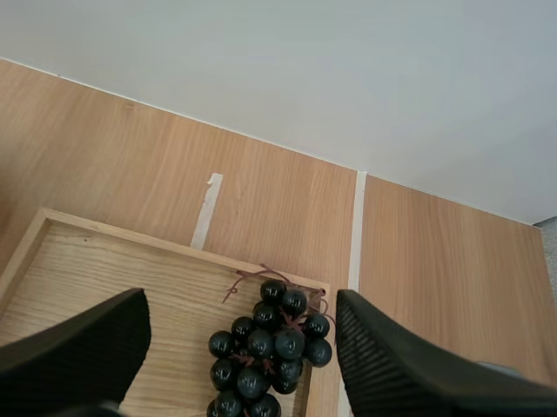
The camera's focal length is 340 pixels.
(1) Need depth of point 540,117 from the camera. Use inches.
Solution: 11.4in
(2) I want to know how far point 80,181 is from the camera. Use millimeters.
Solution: 315mm
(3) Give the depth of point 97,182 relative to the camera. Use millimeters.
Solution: 319mm
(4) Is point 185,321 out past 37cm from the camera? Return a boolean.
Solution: False
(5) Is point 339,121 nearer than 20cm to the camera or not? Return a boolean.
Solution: False
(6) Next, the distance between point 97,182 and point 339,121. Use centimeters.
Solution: 24.2cm
